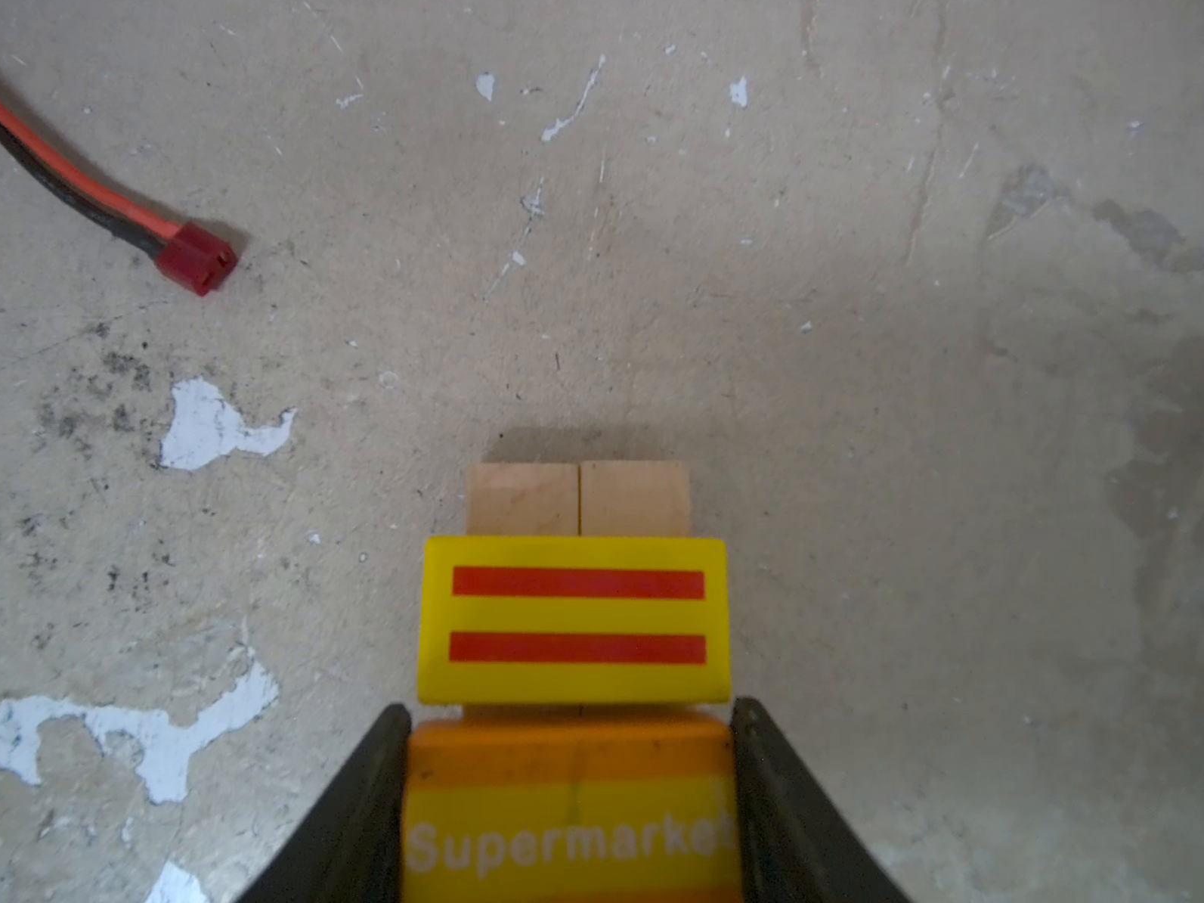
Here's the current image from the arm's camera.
Input: How long do you think the yellow block located at <556, 621> is? Reply in plain English.
Output: Maybe 57 mm.
